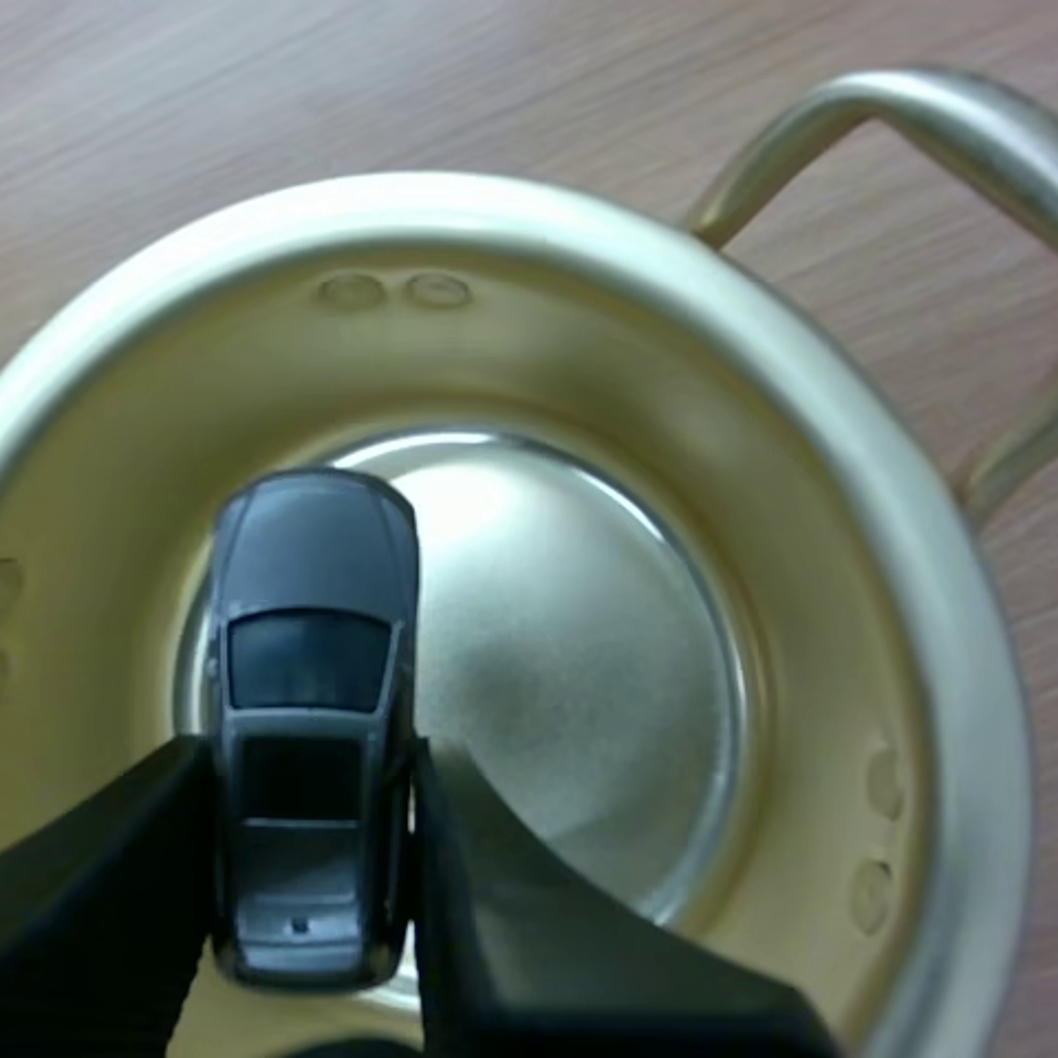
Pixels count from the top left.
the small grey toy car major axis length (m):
0.063
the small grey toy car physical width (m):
0.024
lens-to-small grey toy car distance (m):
0.102
